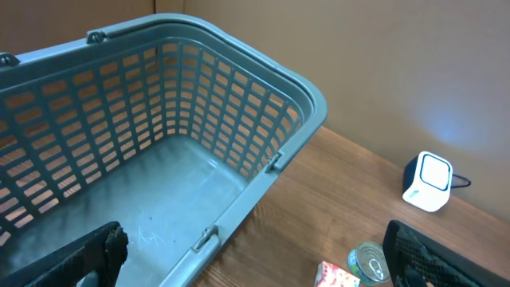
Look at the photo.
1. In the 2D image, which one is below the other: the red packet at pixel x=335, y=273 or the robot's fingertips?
The red packet at pixel x=335, y=273 appears below the robot's fingertips in the 2D image.
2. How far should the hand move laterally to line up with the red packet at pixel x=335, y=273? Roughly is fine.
Estimate: 141 millimetres to the right.
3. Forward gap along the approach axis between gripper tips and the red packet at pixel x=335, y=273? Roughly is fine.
The red packet at pixel x=335, y=273: 232 millimetres.
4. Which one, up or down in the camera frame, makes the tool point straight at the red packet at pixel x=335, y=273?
That's a move down.
